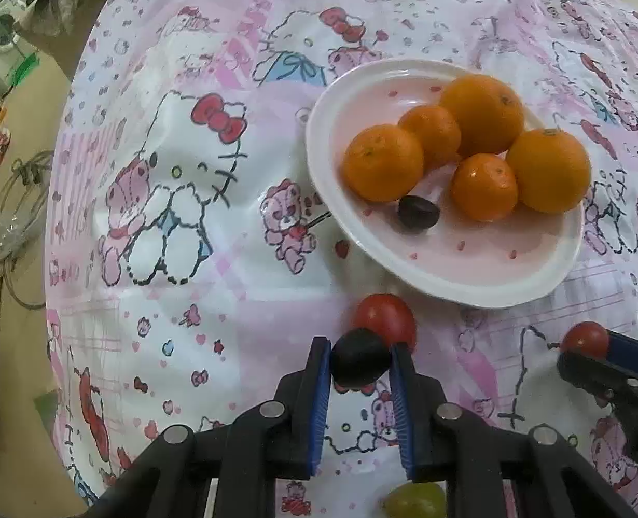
Question: Is it the case that pixel 586,219 lies farther from the camera than pixel 279,460? Reply YES or NO.
Answer: YES

Question: What's the depth to pixel 366,1, in cm?
Answer: 26.3

Question: I'm wondering how far pixel 366,1 is from pixel 586,219. Report lengths in cm.
Answer: 30.8

